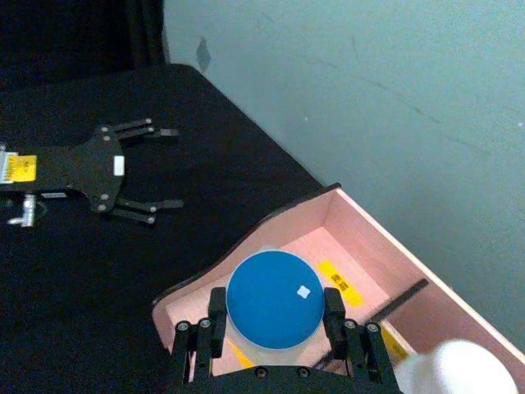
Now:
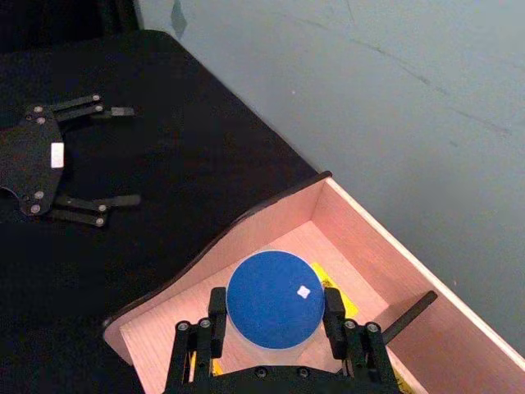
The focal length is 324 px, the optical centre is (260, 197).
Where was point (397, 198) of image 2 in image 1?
[399, 212]
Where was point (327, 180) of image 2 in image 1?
[337, 190]
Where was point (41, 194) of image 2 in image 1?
[106, 196]
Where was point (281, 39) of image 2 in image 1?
[297, 75]
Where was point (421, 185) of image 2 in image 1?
[419, 199]
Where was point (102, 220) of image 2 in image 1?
[152, 219]
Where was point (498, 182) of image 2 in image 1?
[482, 196]
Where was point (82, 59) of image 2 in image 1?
[118, 88]
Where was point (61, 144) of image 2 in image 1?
[122, 157]
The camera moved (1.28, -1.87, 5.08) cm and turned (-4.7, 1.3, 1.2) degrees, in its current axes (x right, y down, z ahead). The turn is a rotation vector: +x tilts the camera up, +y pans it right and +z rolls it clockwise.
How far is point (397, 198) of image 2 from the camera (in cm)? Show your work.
Match in image 1: (399, 212)
Lens distortion: small
With the camera's turn undone = (399, 212) rotated by (4.7, -1.3, -1.2) degrees = (390, 183)
Parallax in y = 183 - 198 = -15 px
Pixels from centre = 183 - 197 = -14 px
Depth = (focal length * move down - pixels from centre * move ahead) / parallax = (324 * (-1.87) - (-14) * 5.08) / (-15) = (-605.88 - (-71.12)) / (-15) = -534.76 / (-15) = 35.7 cm
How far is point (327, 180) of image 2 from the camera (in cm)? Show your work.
Match in image 1: (337, 190)
Lens distortion: small
With the camera's turn undone = (337, 190) rotated by (4.7, -1.3, -1.2) degrees = (329, 162)
Parallax in y = 162 - 180 = -18 px
Pixels from centre = 162 - 197 = -35 px
Depth = (focal length * move down - pixels from centre * move ahead) / parallax = (324 * (-1.87) - (-35) * 5.08) / (-18) = (-605.88 - (-177.8)) / (-18) = -428.08 / (-18) = 23.8 cm
